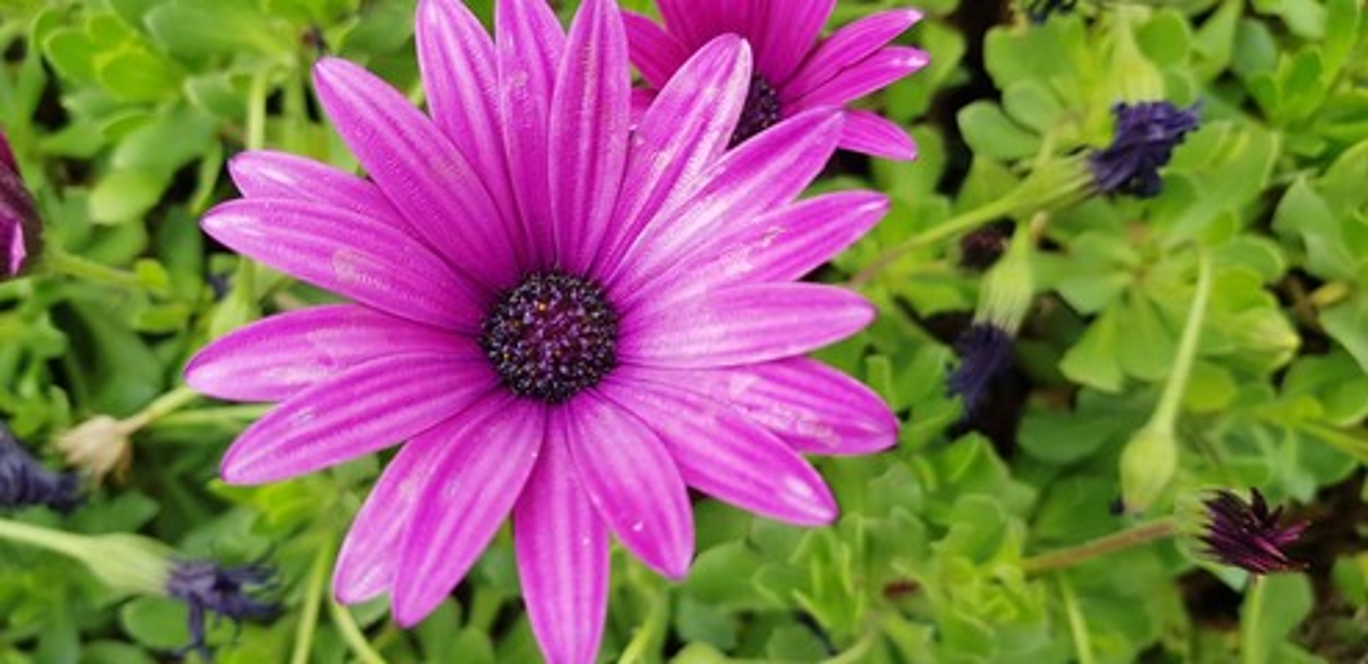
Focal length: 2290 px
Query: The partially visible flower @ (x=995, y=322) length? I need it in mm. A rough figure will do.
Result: 21
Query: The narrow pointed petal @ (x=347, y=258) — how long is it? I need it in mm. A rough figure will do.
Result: 25
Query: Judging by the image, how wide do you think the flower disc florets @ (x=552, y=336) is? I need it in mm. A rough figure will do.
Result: 13
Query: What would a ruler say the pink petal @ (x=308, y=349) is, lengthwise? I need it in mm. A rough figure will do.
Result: 24
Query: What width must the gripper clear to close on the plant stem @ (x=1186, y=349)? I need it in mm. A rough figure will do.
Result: 2
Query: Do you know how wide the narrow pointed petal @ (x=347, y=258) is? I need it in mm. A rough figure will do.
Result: 7
